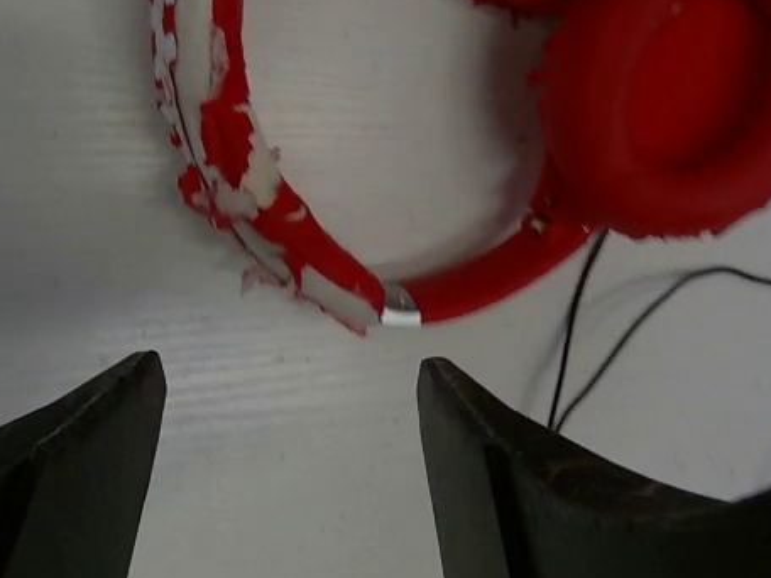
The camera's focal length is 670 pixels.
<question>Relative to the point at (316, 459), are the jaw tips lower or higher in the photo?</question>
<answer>higher</answer>
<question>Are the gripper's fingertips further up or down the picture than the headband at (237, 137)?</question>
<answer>down</answer>
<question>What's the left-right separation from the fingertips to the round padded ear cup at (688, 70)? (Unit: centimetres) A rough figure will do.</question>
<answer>right by 12 centimetres</answer>
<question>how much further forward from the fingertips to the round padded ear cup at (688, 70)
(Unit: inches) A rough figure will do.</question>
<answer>4 inches</answer>
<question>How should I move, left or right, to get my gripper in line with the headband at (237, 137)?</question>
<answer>left</answer>
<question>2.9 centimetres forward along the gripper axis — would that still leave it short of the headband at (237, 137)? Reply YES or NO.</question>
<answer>YES</answer>
